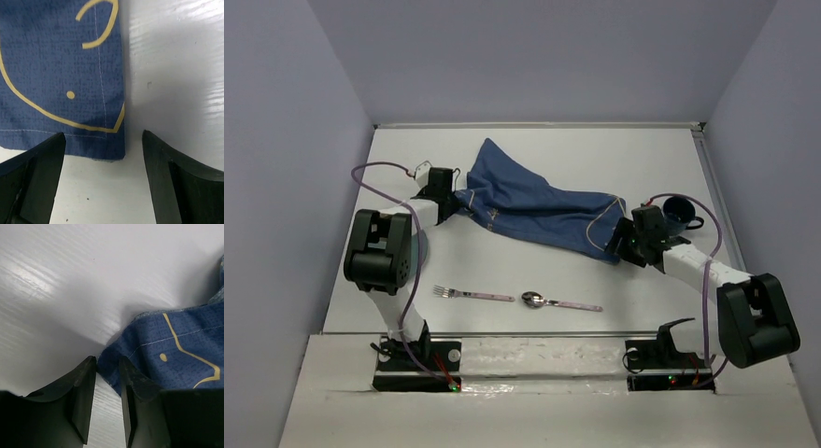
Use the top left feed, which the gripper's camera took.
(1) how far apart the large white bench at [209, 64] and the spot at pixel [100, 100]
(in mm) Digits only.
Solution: 76
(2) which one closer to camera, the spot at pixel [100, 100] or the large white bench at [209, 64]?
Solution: large white bench at [209, 64]
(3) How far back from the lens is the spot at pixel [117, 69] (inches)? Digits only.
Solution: 5.2
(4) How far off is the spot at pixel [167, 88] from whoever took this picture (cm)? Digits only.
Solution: 13.2
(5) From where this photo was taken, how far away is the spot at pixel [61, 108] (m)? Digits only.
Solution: 0.158
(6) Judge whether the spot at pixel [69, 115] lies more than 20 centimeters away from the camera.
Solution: No.
